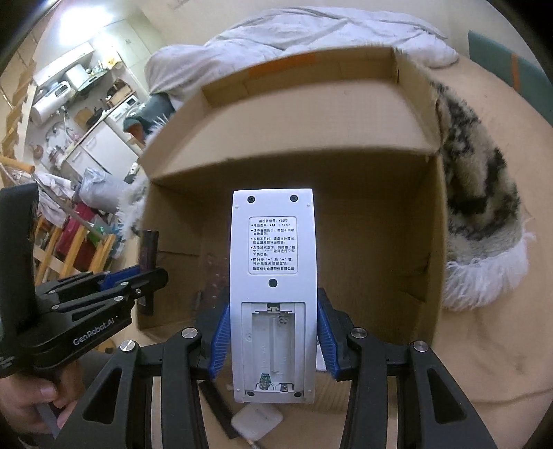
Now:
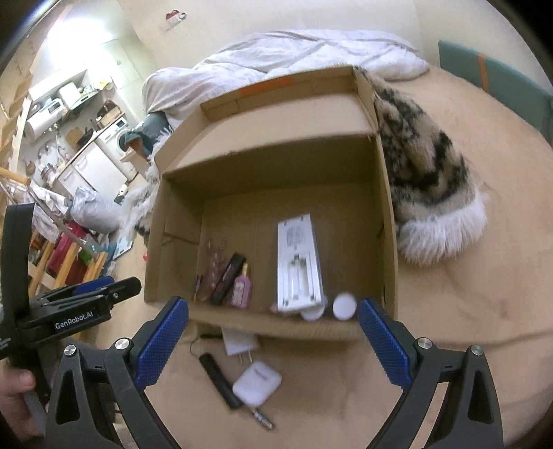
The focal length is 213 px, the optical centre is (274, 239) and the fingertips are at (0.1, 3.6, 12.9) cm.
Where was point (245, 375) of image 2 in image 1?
[245, 411]
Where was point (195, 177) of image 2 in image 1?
[191, 181]
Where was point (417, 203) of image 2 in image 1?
[459, 234]
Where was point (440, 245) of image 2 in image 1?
[479, 295]
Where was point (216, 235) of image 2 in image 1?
[218, 250]
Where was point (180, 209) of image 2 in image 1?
[174, 220]
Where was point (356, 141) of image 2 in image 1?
[406, 157]
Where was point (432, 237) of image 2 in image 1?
[472, 284]
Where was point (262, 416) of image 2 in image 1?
[260, 448]
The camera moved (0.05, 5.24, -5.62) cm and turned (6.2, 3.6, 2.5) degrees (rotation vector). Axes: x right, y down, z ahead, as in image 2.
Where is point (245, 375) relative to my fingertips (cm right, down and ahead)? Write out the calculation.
Same point in image 1: (245, 411)
Lens distortion: too large to triangulate
Depth ≈ 19.5 cm
Right of the camera ≈ -3.2 cm
Down from the camera ≈ 14.7 cm
Offset = (right, down, depth) - fingertips = (-3.2, 14.7, 19.5) - (0.1, 3.6, 12.9) = (-3.3, 11.1, 6.6) cm
Would the fingertips close on that exact spot? no
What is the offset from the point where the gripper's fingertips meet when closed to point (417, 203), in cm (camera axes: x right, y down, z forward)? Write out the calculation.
Same point in image 1: (459, 234)
Lens distortion: too large to triangulate
Depth ≈ 23.6 cm
Right of the camera ≈ 19.1 cm
Down from the camera ≈ -4.9 cm
Offset = (right, down, depth) - fingertips = (19.1, -4.9, 23.6) - (0.1, 3.6, 12.9) = (19.0, -8.5, 10.7) cm
Would the fingertips close on that exact spot? no
